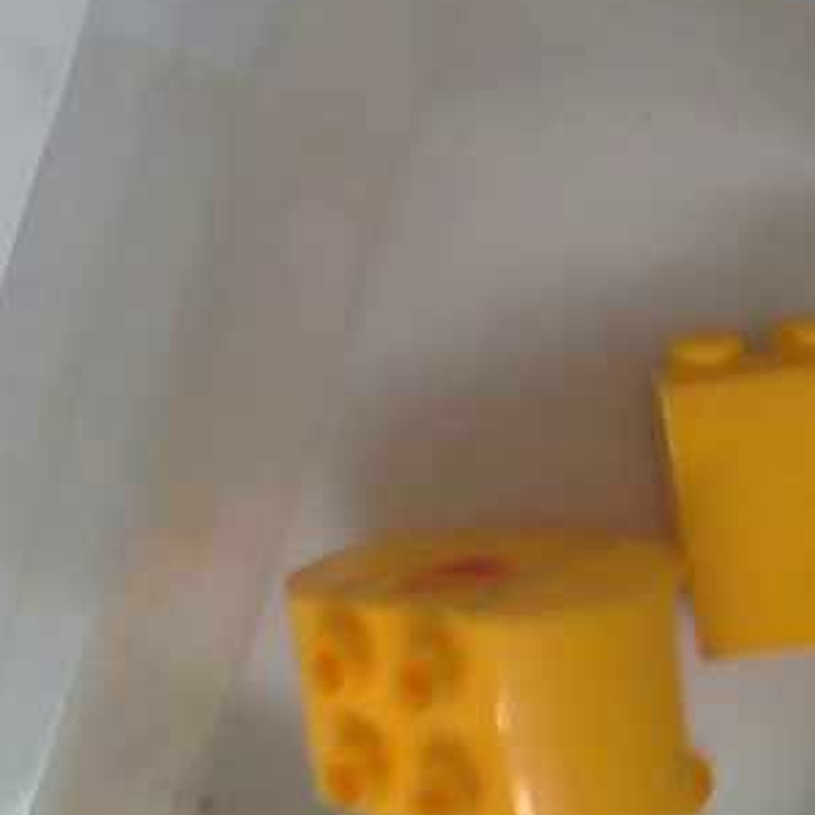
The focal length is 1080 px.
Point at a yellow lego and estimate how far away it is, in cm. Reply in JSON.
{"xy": [490, 674], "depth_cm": 13.1}
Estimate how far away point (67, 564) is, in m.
0.11
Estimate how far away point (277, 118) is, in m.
0.12
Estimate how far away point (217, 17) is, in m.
0.11
